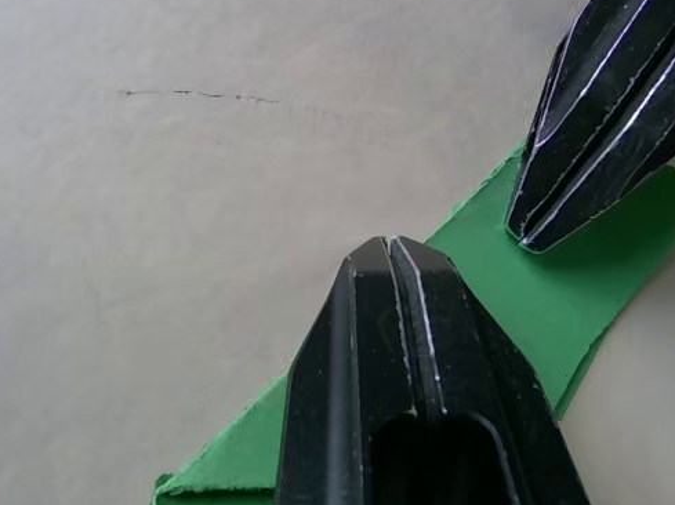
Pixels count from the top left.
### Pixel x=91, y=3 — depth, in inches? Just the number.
4.6

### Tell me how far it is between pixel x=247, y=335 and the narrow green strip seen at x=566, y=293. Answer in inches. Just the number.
2.5

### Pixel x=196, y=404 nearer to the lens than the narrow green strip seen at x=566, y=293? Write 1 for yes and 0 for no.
1

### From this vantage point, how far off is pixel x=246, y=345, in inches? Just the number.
3.6

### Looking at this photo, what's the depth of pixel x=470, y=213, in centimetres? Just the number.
11.2

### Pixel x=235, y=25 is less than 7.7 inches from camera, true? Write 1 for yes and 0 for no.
1

